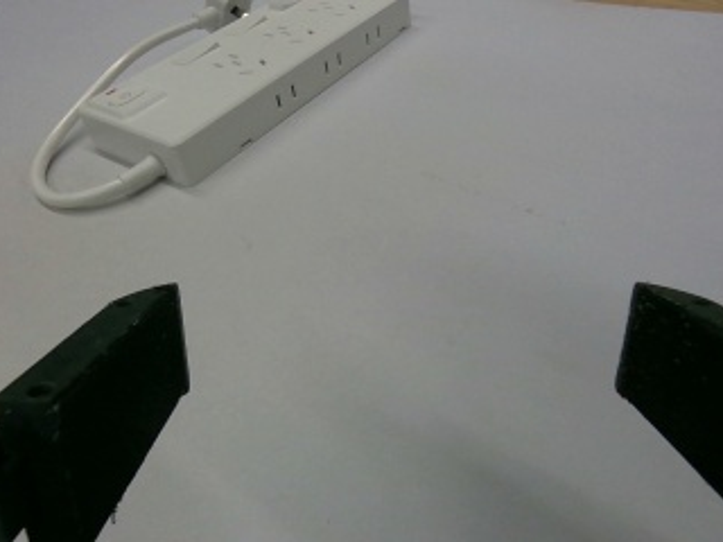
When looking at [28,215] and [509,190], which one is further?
[28,215]

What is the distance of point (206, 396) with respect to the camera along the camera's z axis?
15.9 cm

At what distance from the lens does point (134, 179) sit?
0.774 ft

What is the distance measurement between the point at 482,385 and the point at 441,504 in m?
0.04

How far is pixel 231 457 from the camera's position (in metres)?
0.14

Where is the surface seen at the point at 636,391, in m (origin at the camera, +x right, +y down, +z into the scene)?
(0.051, 0.022, 0.091)

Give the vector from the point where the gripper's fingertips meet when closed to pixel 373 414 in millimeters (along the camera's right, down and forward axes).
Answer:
(-4, 37, 37)

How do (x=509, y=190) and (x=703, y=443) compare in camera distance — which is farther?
(x=509, y=190)

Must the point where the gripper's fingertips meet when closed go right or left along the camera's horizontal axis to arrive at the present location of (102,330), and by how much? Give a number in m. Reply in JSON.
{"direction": "left", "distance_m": 0.047}

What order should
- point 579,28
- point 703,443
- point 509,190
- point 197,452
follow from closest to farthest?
point 703,443 < point 197,452 < point 509,190 < point 579,28

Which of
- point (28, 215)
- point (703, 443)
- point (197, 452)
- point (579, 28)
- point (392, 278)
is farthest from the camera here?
point (579, 28)

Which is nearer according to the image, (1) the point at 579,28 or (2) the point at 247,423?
(2) the point at 247,423

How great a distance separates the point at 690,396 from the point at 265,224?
0.17 metres

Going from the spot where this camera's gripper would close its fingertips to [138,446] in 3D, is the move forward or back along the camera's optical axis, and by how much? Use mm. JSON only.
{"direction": "back", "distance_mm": 37}

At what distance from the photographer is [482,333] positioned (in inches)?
6.52

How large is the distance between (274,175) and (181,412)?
12.7cm

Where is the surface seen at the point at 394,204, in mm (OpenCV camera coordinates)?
(14, -29, 217)

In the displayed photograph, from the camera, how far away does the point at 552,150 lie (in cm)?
23.4

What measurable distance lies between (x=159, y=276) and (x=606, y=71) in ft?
0.87

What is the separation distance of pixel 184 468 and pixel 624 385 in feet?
0.39

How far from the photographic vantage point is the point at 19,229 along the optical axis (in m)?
0.23

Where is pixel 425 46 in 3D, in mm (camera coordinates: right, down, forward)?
(43, -151, 328)

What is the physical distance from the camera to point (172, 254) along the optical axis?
0.21 m

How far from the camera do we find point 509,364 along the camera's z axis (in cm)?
15.7

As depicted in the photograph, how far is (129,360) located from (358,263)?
4.98 inches

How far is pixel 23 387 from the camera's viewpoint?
0.197ft

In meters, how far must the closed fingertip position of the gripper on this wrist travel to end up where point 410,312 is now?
0.06
